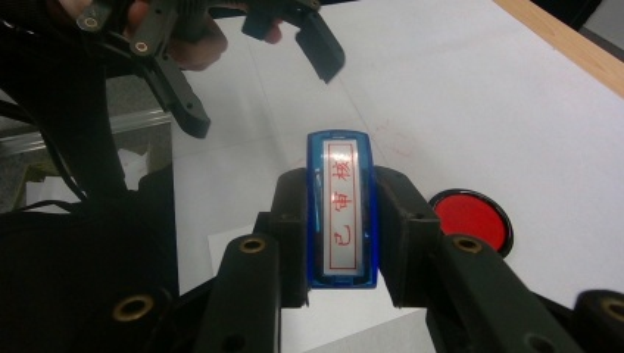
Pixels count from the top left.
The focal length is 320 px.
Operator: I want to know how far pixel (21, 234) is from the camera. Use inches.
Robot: 10 inches.
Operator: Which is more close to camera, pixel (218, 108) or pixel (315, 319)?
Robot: Pixel (315, 319).
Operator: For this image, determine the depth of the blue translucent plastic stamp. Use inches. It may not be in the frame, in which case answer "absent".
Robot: 4 inches.
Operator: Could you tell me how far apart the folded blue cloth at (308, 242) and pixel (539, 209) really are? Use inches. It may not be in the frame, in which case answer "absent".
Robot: absent
